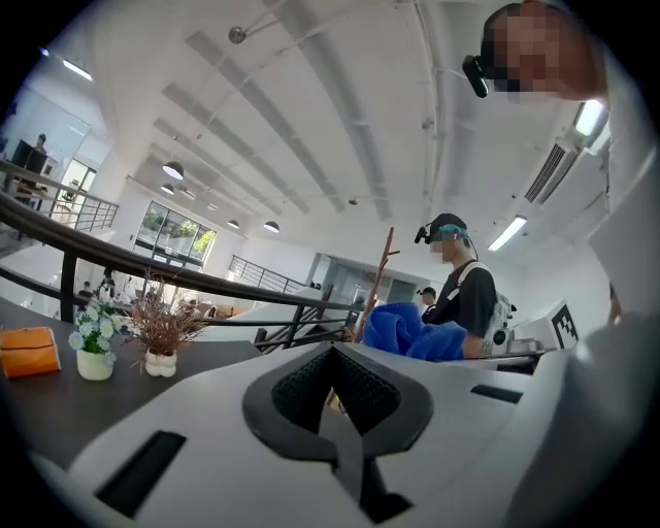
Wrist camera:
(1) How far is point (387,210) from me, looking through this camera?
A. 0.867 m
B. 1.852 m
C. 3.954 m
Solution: C
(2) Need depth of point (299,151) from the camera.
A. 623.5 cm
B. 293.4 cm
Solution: B
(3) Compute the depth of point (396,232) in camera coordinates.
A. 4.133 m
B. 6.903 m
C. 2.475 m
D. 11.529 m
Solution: A
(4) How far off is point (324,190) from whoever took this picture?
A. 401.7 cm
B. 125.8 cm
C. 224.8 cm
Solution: A
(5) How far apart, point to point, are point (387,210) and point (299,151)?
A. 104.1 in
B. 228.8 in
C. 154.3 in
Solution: A
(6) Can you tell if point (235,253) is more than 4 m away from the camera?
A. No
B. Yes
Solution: B
